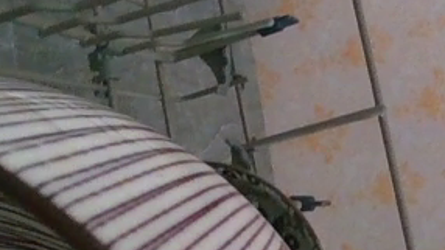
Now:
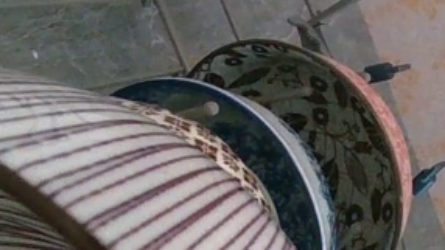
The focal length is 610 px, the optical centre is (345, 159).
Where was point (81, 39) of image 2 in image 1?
hidden
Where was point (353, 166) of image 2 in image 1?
out of view
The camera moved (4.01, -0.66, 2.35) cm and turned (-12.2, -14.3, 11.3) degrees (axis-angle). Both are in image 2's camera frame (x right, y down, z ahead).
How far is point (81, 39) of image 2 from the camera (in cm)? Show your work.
Match in image 1: hidden, so can't triangulate
Depth ≈ 30.4 cm
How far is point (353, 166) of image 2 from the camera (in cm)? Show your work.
Match in image 1: out of view, so can't triangulate
Depth ≈ 21.0 cm
